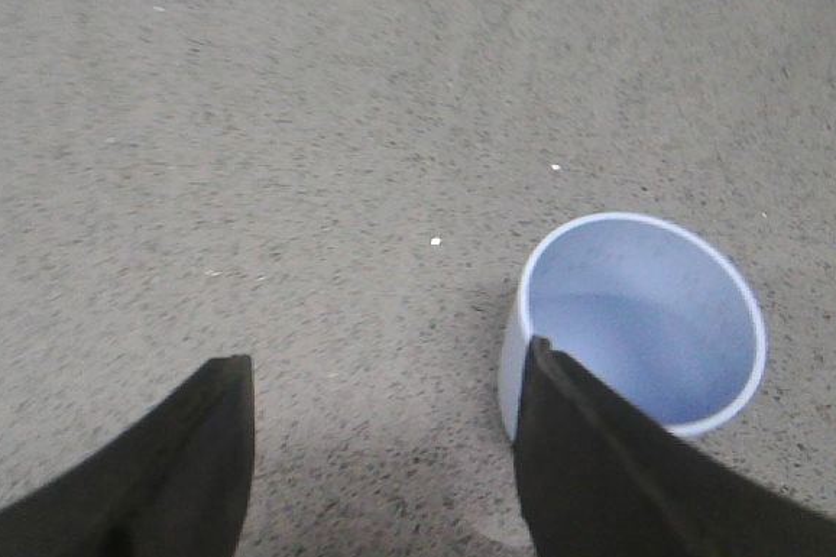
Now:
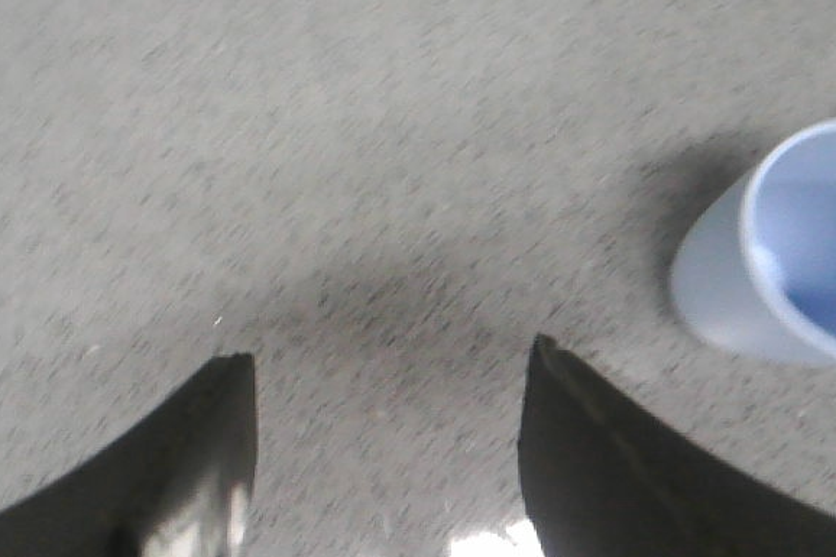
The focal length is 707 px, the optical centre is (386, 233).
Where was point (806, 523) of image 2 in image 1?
on the gripper
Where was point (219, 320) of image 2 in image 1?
[413, 274]
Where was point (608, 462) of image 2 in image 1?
on the gripper
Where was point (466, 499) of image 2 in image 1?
hidden
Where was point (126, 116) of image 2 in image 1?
[361, 112]
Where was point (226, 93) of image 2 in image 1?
[445, 113]
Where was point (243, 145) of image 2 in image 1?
[454, 151]
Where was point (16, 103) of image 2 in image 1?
[274, 85]
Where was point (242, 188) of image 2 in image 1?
[448, 181]
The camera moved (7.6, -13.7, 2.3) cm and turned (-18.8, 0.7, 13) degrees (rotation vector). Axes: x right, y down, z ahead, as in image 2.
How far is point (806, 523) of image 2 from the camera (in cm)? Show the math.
Same point in image 1: it moves with the camera, so can't triangulate
Depth ~ 6.8 cm
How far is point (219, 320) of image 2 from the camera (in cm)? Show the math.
Same point in image 1: (413, 274)
Lens distortion: small
With the camera's turn undone = (413, 274) rotated by (18.8, -0.7, -13) degrees = (387, 33)
Shift in y = 33 - 320 = -287 px
Pixels from centre = 33 - 233 = -200 px
Depth = (focal length * move down - pixels from centre * move ahead) / shift = (707 * (-13.7) - (-200) * 2.3) / (-287) = (-9685.9 - (-460)) / (-287) = -9225.9 / (-287) = 32.1 cm
